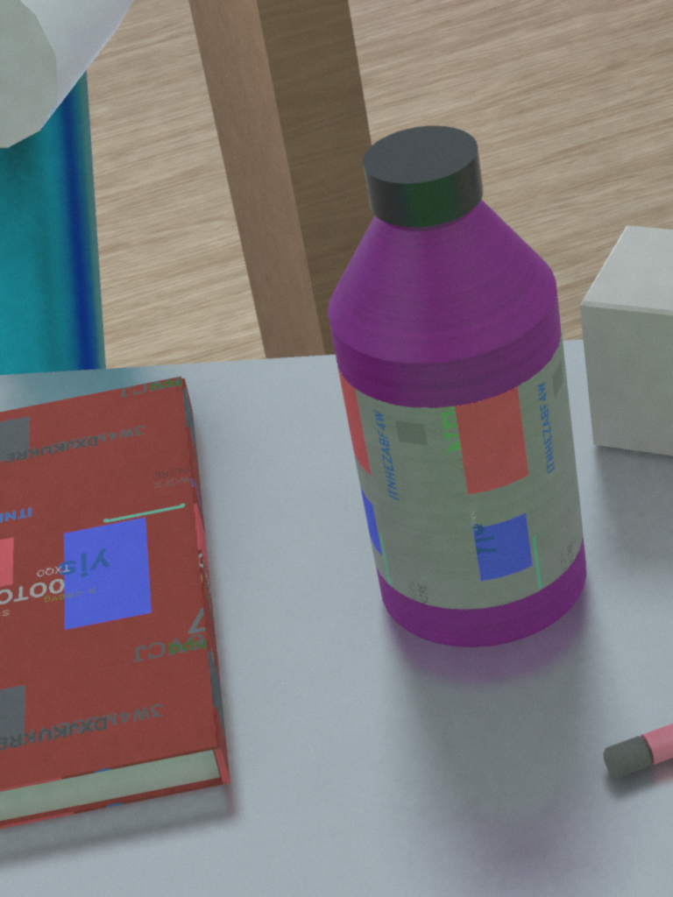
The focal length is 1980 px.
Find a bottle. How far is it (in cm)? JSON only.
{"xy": [457, 402], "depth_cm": 52.1}
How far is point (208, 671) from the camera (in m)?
0.561
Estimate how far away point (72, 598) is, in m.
0.596
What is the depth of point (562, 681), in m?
0.556
